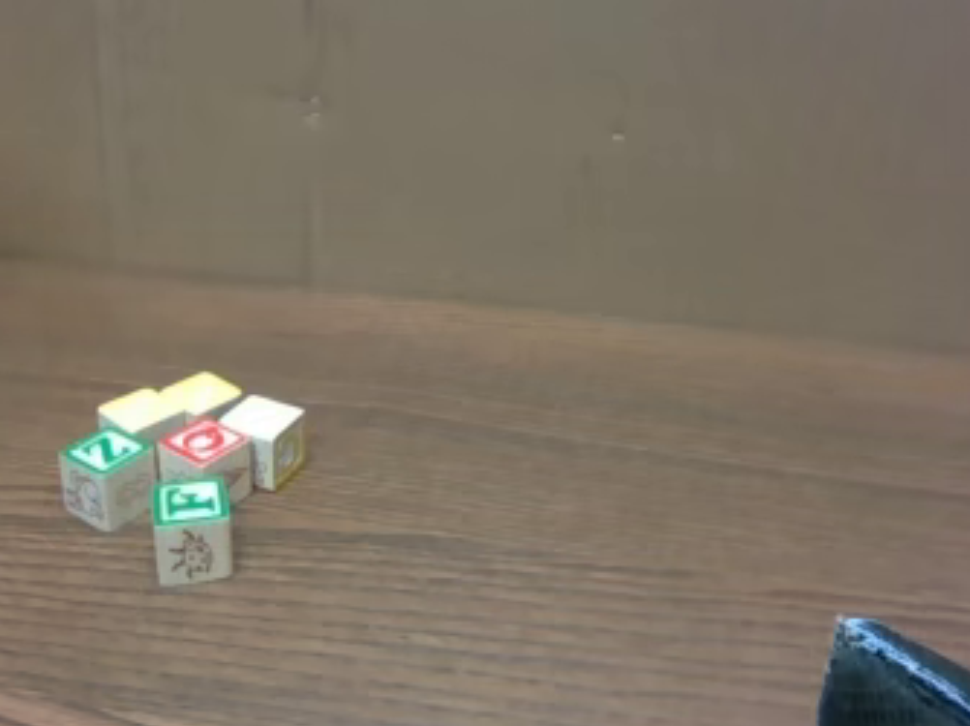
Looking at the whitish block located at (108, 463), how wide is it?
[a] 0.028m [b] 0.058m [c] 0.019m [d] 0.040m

[d] 0.040m

